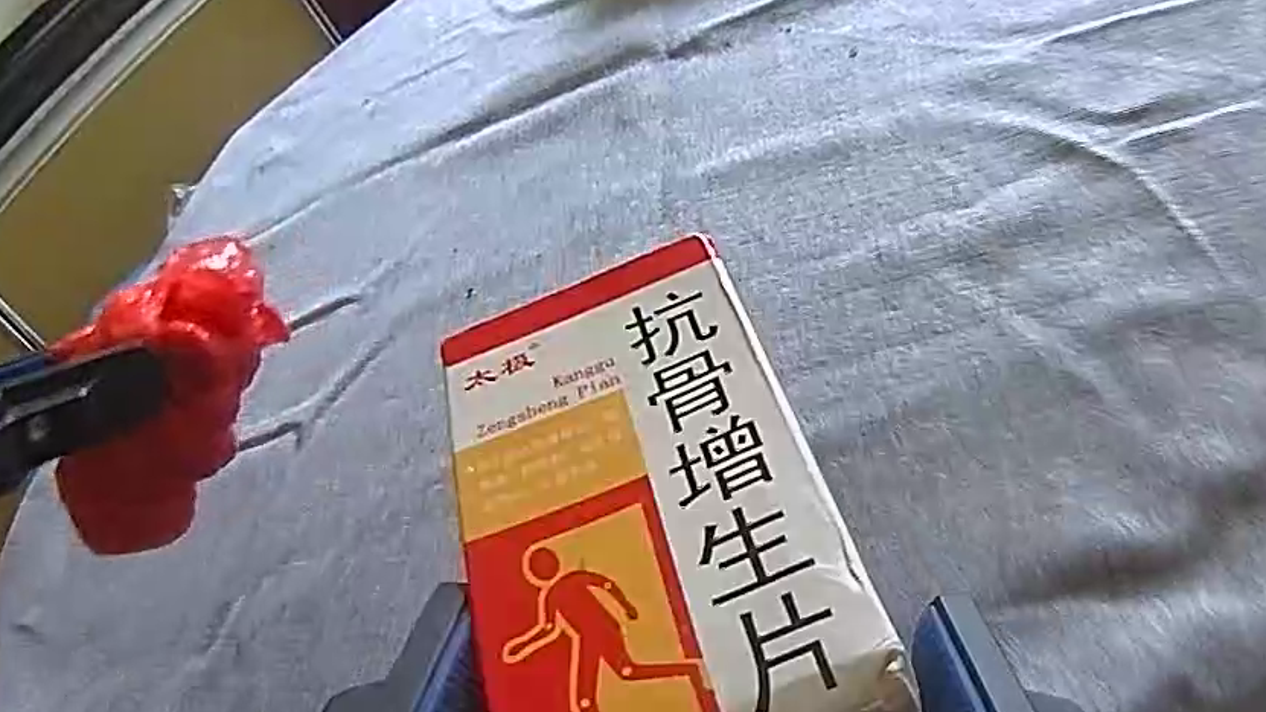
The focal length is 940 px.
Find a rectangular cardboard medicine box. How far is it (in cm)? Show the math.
Position in the image: (678, 580)
Endpoints: (472, 633), (839, 511)
Size in the image = sqrt((839 - 472)^2 + (633 - 511)^2) = 387 px
True size ≈ 4.6 cm
Distance = focal length * true size / size in the image = 940 * 4.6 / 387 = 11.2 cm
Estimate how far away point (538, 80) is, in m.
0.456
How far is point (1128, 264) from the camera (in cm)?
22.5
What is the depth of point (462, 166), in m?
0.431
